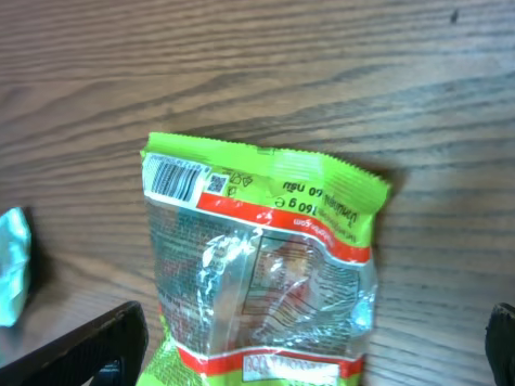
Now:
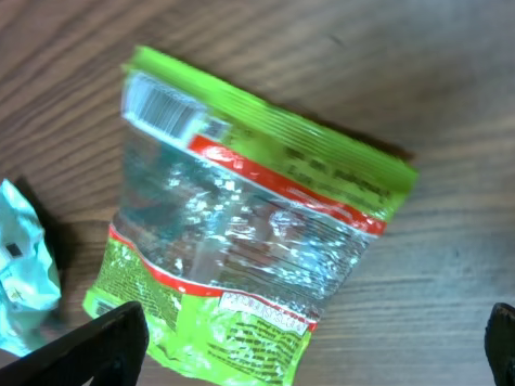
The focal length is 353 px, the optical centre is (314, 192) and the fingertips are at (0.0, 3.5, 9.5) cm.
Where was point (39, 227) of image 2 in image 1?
[26, 254]
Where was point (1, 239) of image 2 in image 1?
out of view
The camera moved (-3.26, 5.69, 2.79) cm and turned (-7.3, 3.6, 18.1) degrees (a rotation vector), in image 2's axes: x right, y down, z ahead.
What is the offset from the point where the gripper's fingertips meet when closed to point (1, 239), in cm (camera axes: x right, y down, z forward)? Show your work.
In image 1: out of view, so can't triangulate
Depth by eye ≈ 20.0 cm
Right of the camera ≈ -18.0 cm
Down from the camera ≈ 2.7 cm
From the fingertips = (right, down, depth) − fingertips = (-18.0, 2.7, 20.0) − (0.0, 3.5, 9.5) = (-18.0, -0.8, 10.5) cm
Is that point where the fingertips would close? no
